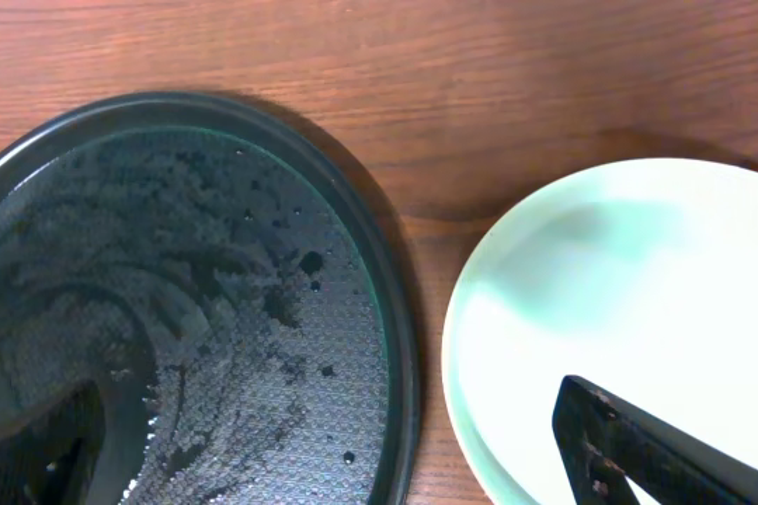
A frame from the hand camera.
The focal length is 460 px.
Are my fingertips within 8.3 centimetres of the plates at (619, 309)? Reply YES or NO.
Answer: NO
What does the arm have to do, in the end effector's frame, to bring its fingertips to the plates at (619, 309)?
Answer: right: 14.3 centimetres, then down: 4.4 centimetres, then forward: 11.5 centimetres
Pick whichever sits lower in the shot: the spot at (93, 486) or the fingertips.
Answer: the spot at (93, 486)
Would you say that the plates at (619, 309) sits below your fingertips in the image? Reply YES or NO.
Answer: NO
